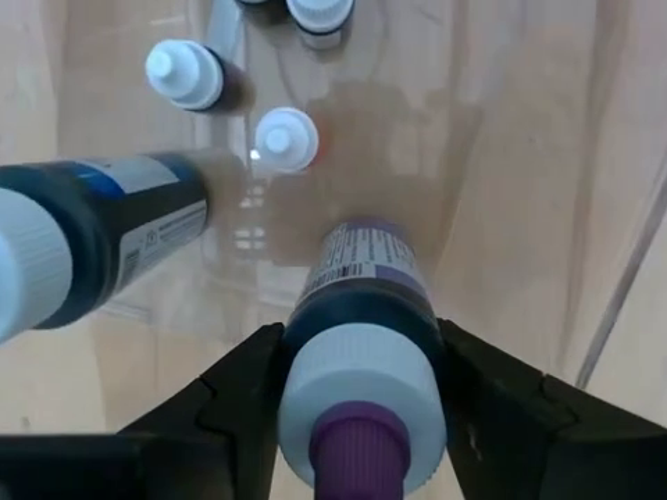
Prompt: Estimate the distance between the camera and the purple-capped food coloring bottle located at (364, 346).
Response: 0.078 m

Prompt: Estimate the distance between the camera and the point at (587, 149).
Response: 0.161 m

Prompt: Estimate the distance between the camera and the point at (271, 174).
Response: 0.162 m

